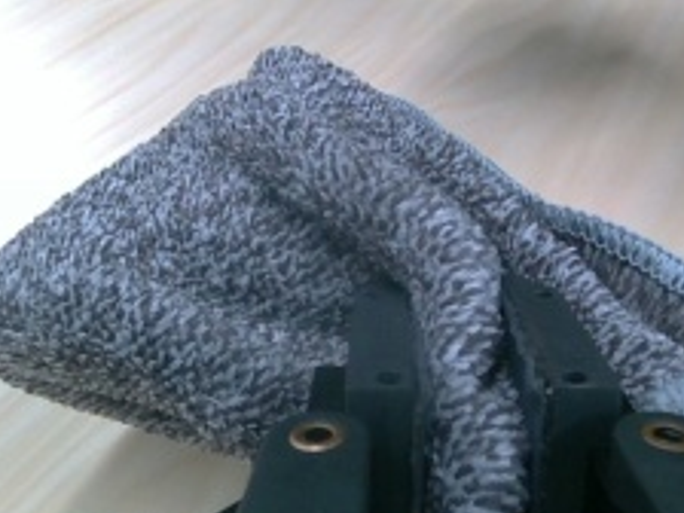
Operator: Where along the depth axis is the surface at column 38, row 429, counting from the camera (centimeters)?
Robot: 17.6
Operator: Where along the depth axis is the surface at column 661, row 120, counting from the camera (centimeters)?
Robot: 25.6
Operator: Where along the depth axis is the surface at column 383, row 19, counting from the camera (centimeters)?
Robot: 30.3
